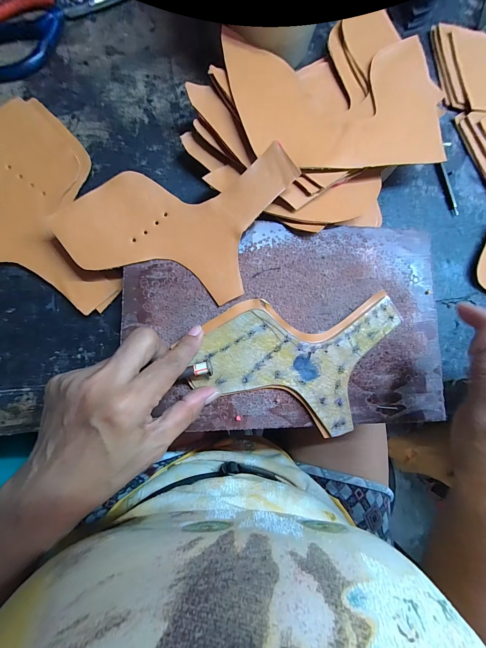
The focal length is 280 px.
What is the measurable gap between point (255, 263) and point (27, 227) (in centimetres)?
19.6

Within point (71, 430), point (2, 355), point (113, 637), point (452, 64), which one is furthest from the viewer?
point (452, 64)

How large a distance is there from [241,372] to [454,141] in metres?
0.356

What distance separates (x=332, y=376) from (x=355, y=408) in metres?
0.036

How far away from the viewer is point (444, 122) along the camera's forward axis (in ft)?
1.054

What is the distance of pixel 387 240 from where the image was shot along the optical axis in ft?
0.873

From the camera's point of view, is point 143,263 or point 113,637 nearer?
point 113,637

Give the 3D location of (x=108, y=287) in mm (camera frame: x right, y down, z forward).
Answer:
(-115, -31, 242)

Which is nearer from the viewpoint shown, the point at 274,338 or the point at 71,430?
the point at 71,430

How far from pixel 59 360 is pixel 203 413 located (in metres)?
0.129

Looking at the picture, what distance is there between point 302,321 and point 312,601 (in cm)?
17.6

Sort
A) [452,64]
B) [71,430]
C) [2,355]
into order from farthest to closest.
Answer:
[452,64] → [2,355] → [71,430]

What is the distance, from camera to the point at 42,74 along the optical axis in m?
0.264

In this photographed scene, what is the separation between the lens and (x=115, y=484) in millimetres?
170

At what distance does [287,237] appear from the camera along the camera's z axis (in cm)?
25.3

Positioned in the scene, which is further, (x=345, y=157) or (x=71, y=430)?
(x=345, y=157)

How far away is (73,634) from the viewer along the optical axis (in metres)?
0.116

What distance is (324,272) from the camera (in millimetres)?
254

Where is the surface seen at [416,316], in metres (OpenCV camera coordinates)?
(0.161, -0.007, 0.261)

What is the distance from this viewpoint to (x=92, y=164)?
0.260 metres

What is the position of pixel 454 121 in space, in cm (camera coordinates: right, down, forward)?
(23.9, -22.9, 31.9)

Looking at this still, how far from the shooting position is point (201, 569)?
0.140 m

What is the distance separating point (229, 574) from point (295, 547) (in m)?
0.041
